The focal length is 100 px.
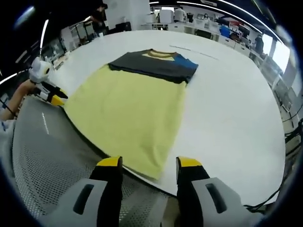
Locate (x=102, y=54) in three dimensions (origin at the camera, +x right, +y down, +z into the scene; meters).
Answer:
(-0.292, -0.363, 0.489)

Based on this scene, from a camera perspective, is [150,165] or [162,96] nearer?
[150,165]

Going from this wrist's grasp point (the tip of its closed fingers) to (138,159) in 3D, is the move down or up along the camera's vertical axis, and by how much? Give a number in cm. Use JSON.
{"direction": "down", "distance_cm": 2.2}

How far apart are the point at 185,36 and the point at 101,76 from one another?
78.5 centimetres

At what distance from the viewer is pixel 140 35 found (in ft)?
2.33

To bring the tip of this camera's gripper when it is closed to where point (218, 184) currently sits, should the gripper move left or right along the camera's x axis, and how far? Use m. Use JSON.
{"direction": "right", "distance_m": 0.039}

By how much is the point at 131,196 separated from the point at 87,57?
80.9cm

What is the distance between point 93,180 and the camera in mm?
55

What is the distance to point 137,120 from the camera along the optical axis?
0.673 ft

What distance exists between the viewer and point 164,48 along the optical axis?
0.44 meters

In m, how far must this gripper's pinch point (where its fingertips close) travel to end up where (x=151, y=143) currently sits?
0.05

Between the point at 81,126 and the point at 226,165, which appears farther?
the point at 81,126

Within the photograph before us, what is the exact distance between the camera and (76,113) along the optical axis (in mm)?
235

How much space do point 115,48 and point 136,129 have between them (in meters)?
0.58

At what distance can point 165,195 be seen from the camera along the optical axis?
4.88 inches

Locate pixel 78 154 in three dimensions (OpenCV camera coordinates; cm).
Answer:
(-16.6, 9.3, 17.5)

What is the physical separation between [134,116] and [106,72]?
243mm

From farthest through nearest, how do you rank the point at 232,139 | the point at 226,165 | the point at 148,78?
the point at 148,78 > the point at 232,139 > the point at 226,165

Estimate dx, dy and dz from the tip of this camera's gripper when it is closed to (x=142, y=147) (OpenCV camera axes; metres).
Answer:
(-0.024, 0.003, 0.043)

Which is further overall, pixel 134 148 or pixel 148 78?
pixel 148 78

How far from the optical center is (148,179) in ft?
0.46

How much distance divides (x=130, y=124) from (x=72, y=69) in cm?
61.1

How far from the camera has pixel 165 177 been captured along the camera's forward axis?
0.14 meters

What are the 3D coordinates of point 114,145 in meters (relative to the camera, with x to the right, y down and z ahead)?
(-0.067, 0.060, 0.177)

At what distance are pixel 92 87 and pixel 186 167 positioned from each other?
1.108 feet

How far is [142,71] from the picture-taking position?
0.30 meters

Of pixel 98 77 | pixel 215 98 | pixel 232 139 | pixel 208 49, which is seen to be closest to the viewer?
pixel 232 139
